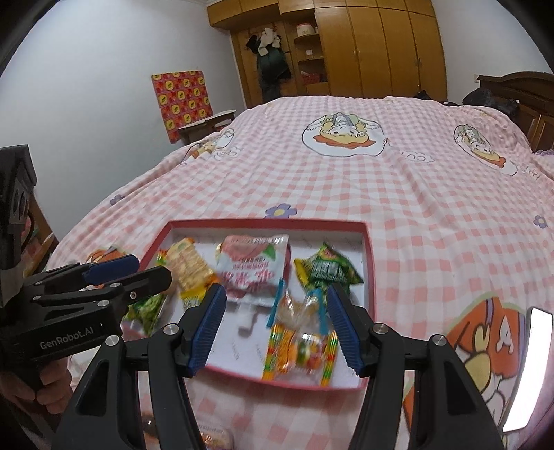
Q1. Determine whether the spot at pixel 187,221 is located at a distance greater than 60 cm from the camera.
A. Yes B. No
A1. B.

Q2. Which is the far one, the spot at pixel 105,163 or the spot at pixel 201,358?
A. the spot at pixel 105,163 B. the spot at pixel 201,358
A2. A.

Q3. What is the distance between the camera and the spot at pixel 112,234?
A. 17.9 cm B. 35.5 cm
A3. B.

